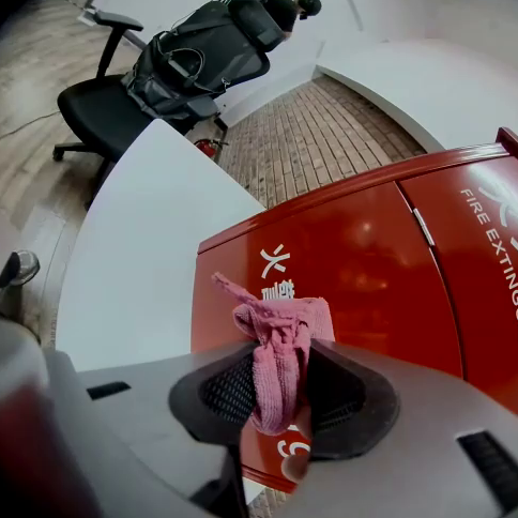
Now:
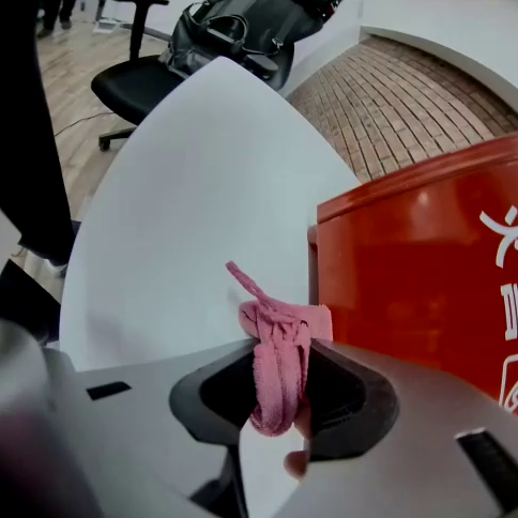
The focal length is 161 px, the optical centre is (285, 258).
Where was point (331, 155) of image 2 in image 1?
[239, 196]
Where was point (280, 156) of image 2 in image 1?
[184, 208]
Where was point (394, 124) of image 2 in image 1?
[315, 162]
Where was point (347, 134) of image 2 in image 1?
[277, 168]
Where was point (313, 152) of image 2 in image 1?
[217, 198]
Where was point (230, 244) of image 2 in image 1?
[142, 268]
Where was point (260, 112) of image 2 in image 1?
[175, 173]
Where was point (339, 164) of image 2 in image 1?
[248, 202]
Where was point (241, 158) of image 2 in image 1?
[154, 215]
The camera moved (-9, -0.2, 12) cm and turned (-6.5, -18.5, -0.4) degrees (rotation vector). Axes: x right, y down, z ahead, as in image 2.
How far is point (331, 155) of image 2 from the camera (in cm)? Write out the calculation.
In image 1: (239, 196)
Lens distortion: too large to triangulate
Depth ≈ 31.9 cm
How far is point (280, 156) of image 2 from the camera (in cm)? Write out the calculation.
In image 1: (184, 208)
Lens distortion: too large to triangulate
Depth ≈ 18.4 cm
